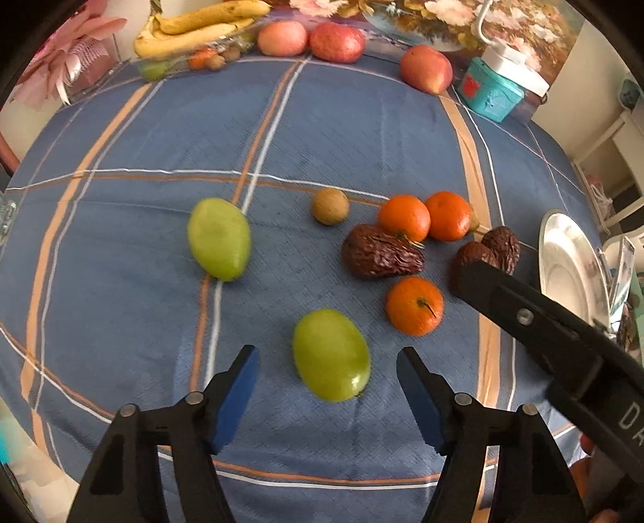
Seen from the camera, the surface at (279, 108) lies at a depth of 19.3 cm.
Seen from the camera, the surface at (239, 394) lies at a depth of 8.6 cm.
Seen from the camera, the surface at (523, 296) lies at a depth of 6.3 cm.
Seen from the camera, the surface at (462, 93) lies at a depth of 25.9 cm.
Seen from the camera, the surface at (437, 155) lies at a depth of 19.9 cm.
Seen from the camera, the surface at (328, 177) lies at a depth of 17.7 cm.
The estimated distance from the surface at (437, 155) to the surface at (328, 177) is 11.6 cm.
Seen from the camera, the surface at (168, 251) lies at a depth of 14.5 cm.
